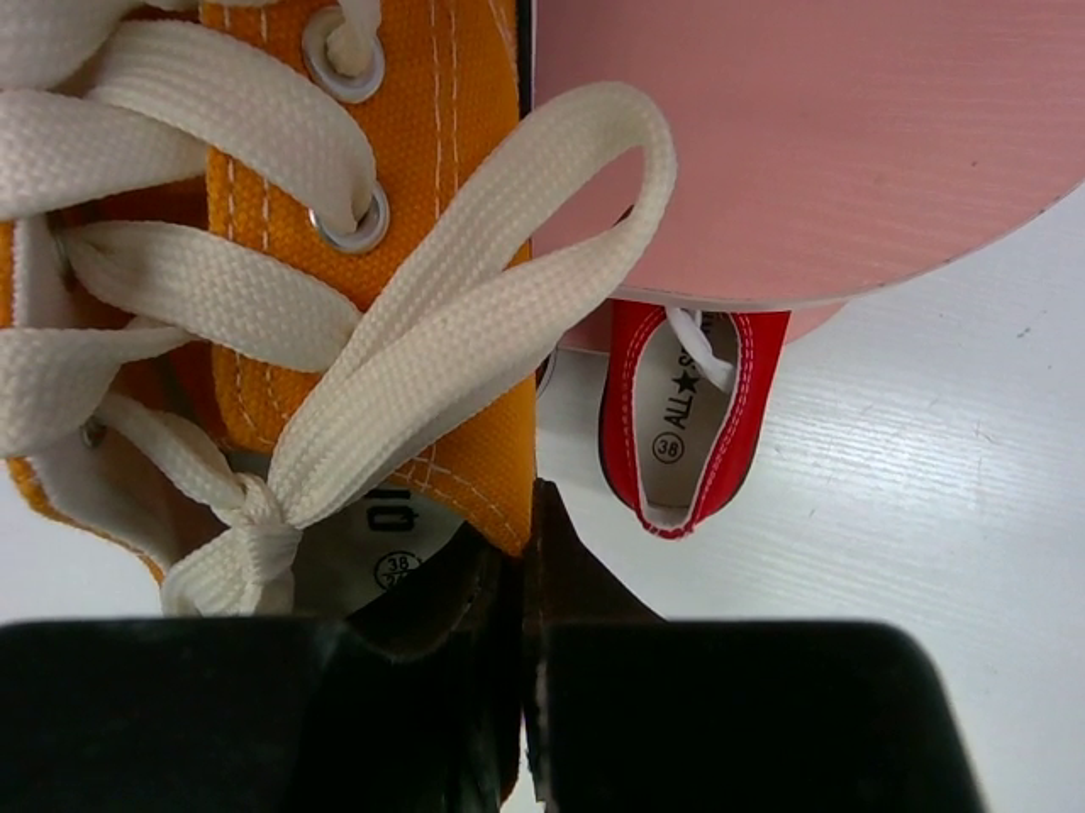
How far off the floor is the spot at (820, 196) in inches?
7.5 in.
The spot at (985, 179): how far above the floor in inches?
7.5 in.
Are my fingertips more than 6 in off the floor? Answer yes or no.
Yes.
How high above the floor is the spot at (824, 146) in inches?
7.6 in.
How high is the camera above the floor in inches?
13.1 in.
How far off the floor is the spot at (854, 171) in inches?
7.6 in.
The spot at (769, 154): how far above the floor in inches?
7.6 in.
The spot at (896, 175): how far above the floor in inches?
7.5 in.
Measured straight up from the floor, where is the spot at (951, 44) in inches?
7.6 in.
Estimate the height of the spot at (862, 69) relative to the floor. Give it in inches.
7.6 in.
